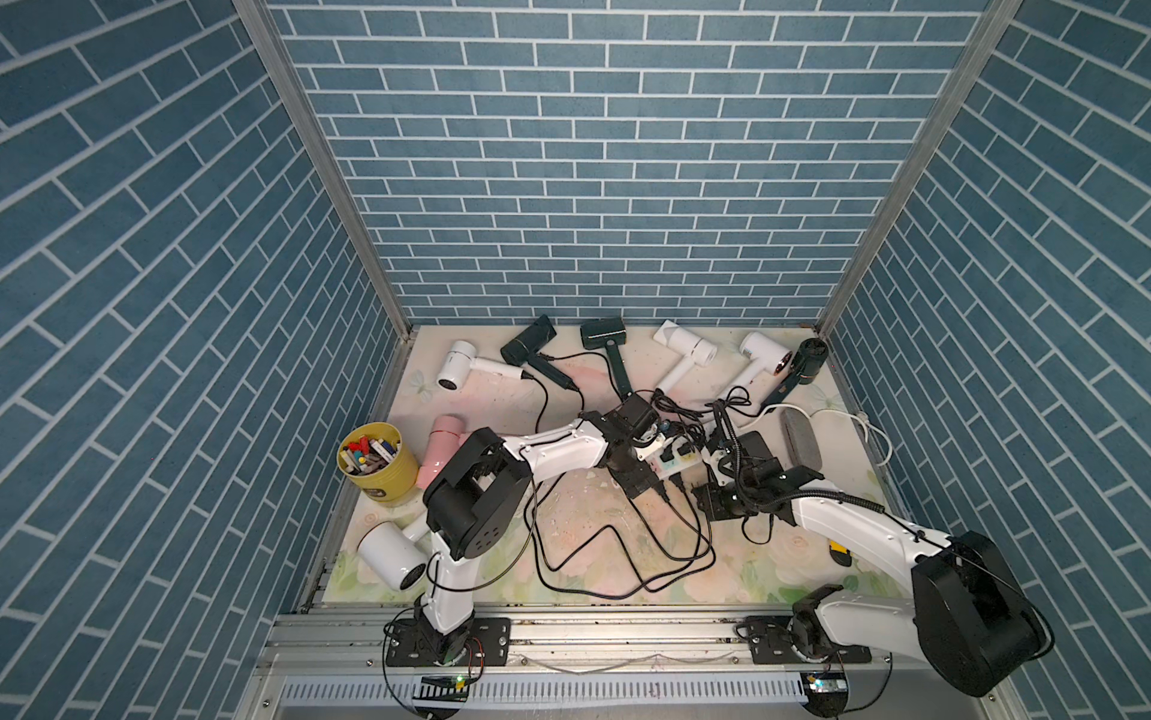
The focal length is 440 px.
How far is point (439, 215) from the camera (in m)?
1.001
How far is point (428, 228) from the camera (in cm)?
103.4
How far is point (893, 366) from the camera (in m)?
0.990
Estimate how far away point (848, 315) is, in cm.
117.3
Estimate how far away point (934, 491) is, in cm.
87.1
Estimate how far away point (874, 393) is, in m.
1.061
